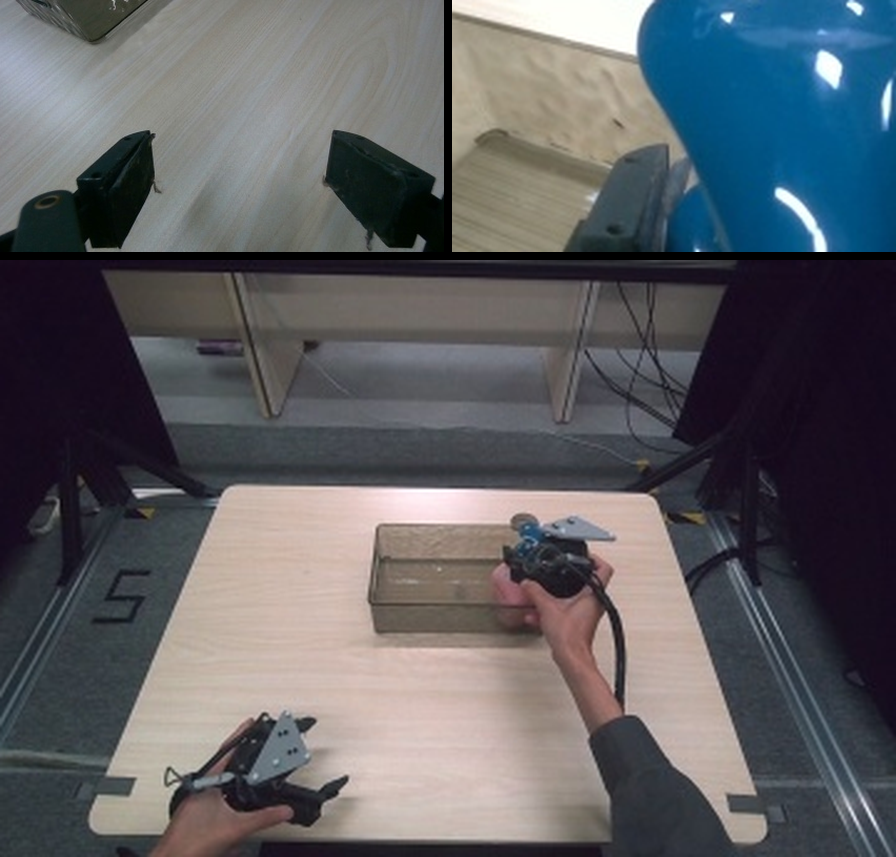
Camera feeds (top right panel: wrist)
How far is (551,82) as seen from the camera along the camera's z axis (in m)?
0.27

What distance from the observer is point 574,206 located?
271mm

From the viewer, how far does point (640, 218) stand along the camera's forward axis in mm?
78

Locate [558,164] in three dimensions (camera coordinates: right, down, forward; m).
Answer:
(-0.061, 0.021, 0.293)

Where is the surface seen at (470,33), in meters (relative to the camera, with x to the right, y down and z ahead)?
(-0.097, -0.044, 0.268)

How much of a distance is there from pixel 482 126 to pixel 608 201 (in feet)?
0.80

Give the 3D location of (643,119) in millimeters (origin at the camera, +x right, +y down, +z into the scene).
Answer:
(-14, -3, 255)

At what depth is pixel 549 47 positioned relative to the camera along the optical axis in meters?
0.25

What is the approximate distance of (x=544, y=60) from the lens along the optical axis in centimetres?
25.8

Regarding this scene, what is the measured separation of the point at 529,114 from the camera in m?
0.29

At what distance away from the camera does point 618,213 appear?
3.11 inches

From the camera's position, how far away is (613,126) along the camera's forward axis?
0.876 feet

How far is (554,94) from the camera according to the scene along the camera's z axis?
0.27 meters
